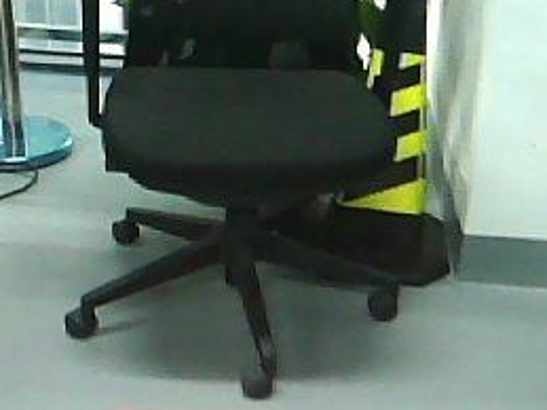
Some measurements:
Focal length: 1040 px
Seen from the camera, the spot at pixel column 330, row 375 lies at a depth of 72.5 in.
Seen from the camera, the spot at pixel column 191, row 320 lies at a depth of 77.6 in.
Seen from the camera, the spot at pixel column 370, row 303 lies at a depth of 79.2 in.
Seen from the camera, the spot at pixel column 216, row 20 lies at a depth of 78.9 in.
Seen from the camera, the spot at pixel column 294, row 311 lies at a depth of 79.8 in.
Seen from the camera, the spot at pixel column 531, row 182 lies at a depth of 81.1 in.
